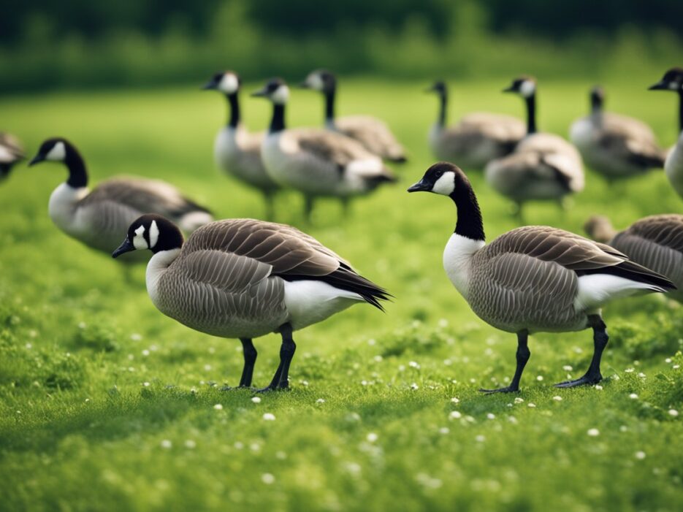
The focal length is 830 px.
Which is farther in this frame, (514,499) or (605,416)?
(605,416)

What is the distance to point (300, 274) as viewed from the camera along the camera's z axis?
9.33m

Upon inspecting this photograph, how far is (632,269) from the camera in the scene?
29.2 feet

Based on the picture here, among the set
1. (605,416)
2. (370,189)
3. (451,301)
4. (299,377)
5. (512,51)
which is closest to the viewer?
(605,416)

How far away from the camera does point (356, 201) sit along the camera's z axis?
782 inches

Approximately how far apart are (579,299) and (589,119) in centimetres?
1012

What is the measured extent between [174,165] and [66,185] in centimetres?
1028

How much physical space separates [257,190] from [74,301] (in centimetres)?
605

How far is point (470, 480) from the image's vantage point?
6610mm

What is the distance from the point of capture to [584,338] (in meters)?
12.2

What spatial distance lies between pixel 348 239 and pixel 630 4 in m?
28.8

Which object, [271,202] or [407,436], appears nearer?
[407,436]

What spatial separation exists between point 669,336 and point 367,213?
8.59 meters

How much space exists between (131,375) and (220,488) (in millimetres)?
4814

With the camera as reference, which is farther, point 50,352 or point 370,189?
point 370,189

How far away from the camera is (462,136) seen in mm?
19283

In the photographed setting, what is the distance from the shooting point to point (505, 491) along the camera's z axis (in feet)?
21.0

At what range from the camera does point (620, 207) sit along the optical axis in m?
17.2

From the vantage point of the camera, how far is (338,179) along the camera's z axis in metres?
17.1

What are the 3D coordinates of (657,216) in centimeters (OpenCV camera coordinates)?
(432, -54, 1128)

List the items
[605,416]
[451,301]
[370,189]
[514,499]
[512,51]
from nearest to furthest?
[514,499] → [605,416] → [451,301] → [370,189] → [512,51]

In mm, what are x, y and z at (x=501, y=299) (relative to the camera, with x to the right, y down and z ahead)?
(1806, 487, 9356)

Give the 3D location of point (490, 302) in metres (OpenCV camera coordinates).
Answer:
(1.71, 0.53, 9.48)
